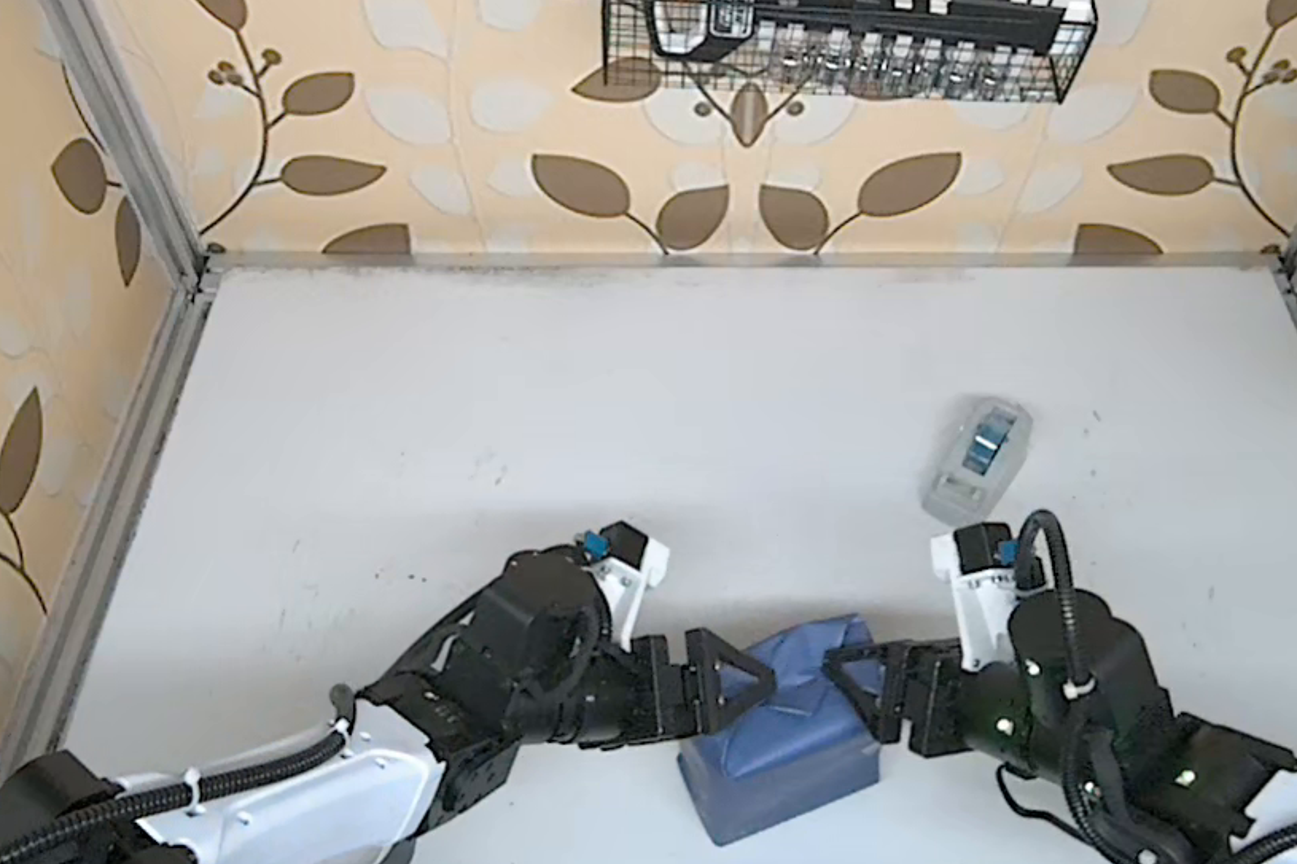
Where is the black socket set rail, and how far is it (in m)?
(855, 10), 0.855 m
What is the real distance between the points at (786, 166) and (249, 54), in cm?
51.9
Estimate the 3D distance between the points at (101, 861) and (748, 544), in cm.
63.3
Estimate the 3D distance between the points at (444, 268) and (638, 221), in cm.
20.9
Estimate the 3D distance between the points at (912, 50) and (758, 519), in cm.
41.8
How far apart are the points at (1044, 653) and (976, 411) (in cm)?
44.7
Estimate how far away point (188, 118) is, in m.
1.130
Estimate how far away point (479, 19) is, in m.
1.040
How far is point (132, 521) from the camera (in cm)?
105.7
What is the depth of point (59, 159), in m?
1.041
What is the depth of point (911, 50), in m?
0.891
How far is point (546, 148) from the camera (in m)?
1.165
